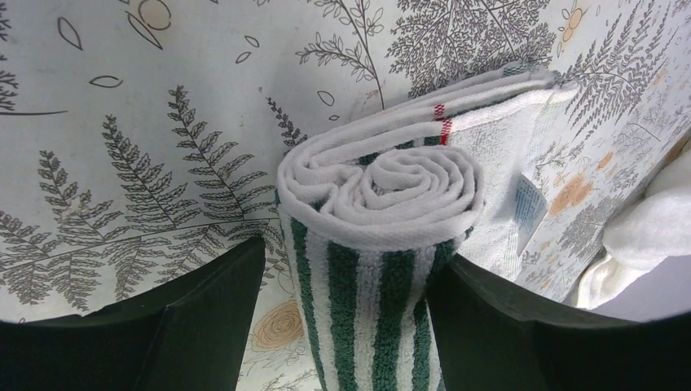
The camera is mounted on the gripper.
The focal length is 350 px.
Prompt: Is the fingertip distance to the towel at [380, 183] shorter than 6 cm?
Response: Yes.

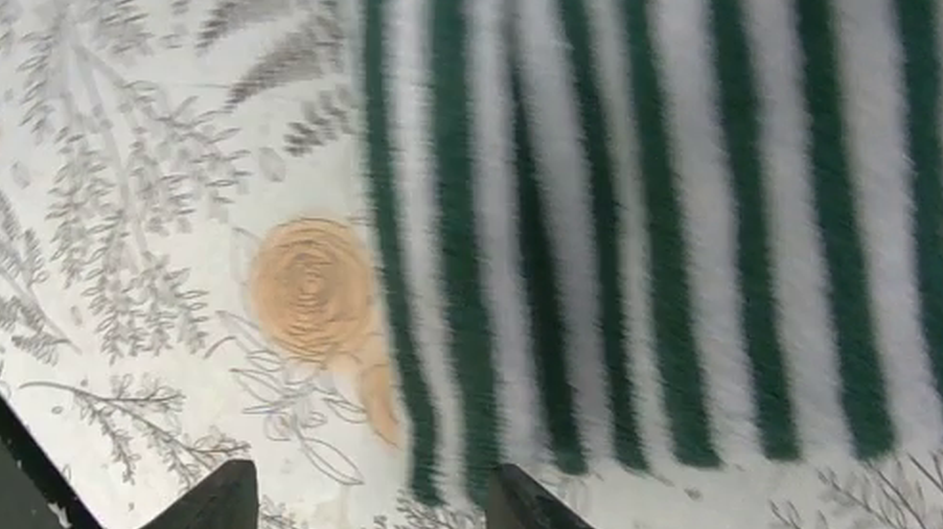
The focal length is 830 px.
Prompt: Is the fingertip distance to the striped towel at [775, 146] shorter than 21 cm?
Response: Yes.

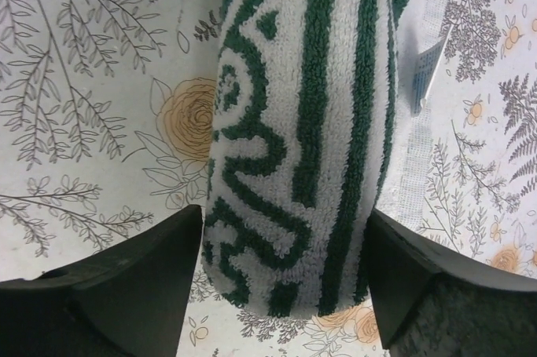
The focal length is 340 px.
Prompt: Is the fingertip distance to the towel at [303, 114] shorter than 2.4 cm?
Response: No.

